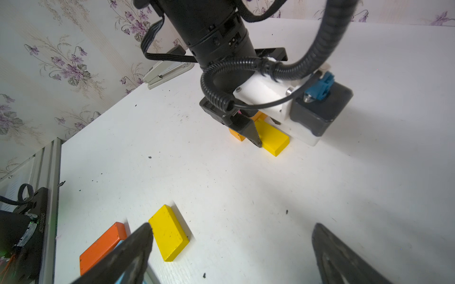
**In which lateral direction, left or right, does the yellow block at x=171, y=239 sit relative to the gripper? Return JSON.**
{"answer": "left"}

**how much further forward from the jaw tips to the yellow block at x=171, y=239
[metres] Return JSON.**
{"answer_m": 0.06}

